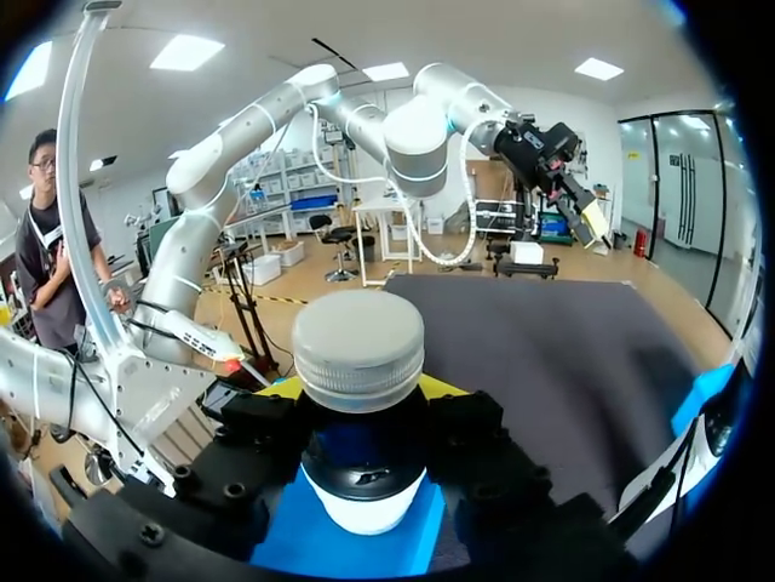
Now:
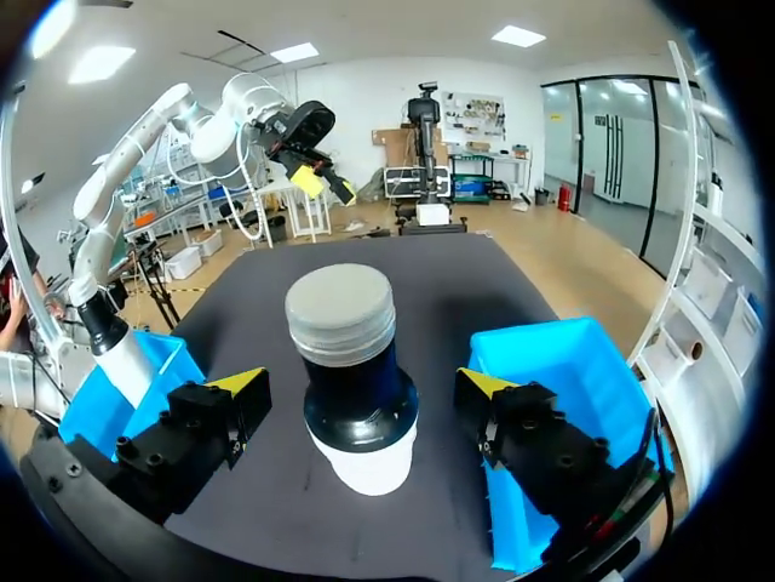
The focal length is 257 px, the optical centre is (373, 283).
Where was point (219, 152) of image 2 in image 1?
[429, 148]
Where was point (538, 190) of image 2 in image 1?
[616, 234]
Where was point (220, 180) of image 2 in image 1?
[405, 181]
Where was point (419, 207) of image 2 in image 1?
[514, 244]
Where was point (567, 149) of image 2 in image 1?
[643, 190]
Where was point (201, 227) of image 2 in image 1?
[282, 236]
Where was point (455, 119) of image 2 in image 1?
hidden
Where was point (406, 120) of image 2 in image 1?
hidden
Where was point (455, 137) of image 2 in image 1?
hidden
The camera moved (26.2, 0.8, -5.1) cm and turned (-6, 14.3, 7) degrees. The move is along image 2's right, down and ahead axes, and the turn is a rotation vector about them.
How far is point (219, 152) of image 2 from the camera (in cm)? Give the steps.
Same point in image 1: (429, 148)
Lens distortion: too large to triangulate
Depth ≈ 37.3 cm
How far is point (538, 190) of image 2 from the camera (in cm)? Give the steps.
Same point in image 1: (616, 234)
Lens distortion: too large to triangulate
Depth ≈ 342.1 cm
